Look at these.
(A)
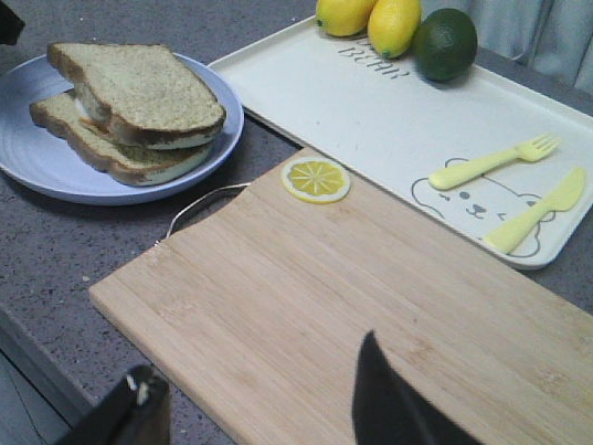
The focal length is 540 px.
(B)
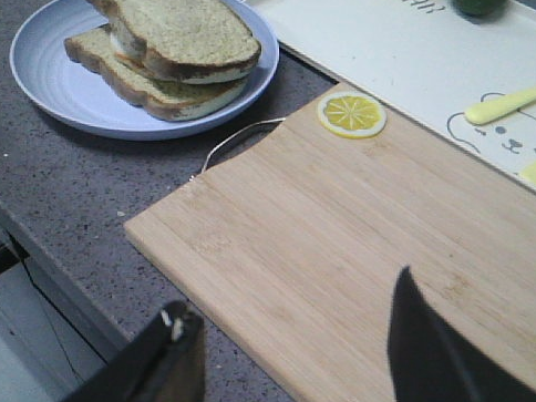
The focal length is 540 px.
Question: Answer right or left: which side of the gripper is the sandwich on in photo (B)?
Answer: Left.

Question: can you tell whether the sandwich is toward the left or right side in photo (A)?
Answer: Left.

